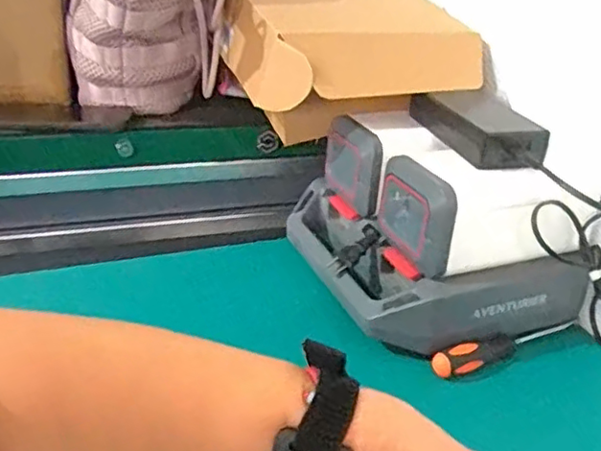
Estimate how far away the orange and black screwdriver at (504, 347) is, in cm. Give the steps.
Opposite edges: (431, 370), (573, 323)
Physical size across the line of sight ≈ 14.6 cm
Size in the image = sqrt((573 - 431)^2 + (370 - 323)^2) = 150 px
Focal length ≈ 620 px
Distance from the camera = focal length * physical size / size in the image = 620 * 14.6 / 150 = 60.3 cm
